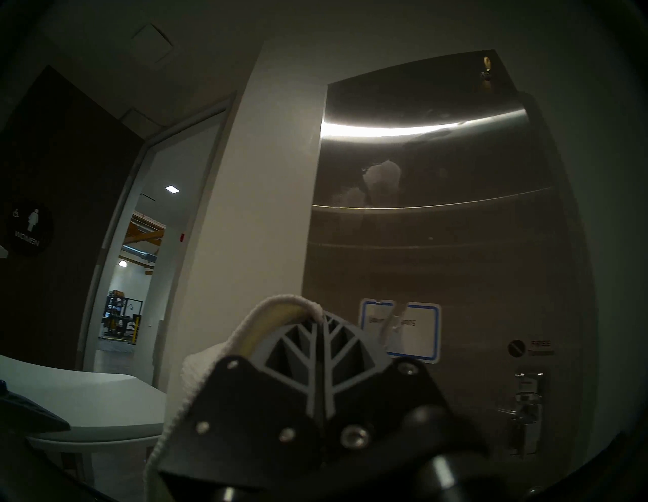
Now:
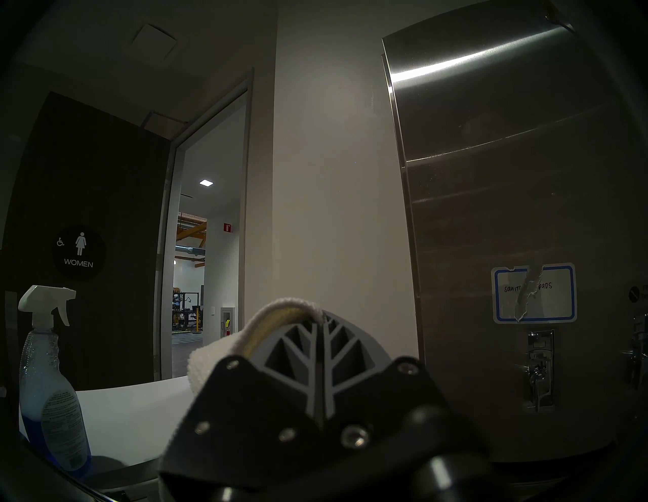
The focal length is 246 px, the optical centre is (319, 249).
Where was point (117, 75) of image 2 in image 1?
[110, 65]
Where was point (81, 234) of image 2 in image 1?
[36, 210]
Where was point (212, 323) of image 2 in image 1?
[148, 335]
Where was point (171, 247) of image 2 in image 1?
[117, 244]
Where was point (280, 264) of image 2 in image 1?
[197, 273]
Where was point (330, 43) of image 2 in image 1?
[293, 83]
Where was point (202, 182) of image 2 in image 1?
[168, 188]
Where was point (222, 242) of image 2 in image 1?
[172, 252]
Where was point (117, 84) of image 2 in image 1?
[108, 74]
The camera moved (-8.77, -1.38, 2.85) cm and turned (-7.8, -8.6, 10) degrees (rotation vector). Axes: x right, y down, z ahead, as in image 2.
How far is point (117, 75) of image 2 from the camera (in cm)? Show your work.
In image 1: (110, 65)
Lens distortion: too large to triangulate
Estimated depth ≈ 119.6 cm
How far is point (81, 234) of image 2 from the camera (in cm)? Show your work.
In image 1: (36, 210)
Lens distortion: too large to triangulate
Estimated depth ≈ 113.0 cm
